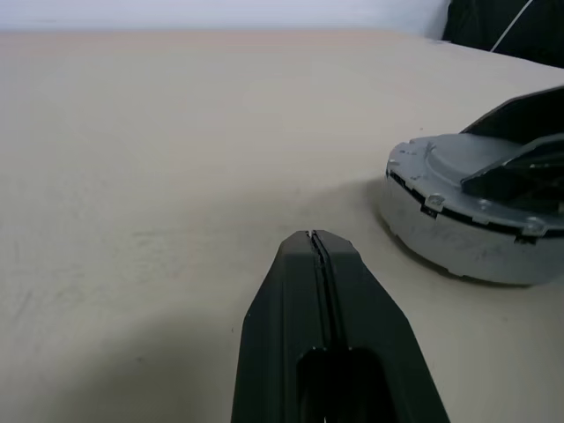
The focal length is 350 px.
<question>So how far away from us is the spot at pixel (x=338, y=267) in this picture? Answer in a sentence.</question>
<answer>Its depth is about 73 mm.</answer>
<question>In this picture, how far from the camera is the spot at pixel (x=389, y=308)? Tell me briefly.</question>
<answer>Somewhere near 66 mm.</answer>
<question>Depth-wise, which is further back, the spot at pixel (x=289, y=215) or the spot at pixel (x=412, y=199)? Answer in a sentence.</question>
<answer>The farther one is the spot at pixel (x=289, y=215).</answer>
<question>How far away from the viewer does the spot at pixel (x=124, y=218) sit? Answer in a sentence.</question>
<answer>That's 165 mm.</answer>
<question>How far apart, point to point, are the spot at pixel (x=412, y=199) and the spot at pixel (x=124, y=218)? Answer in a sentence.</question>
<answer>The distance is about 133 mm.</answer>
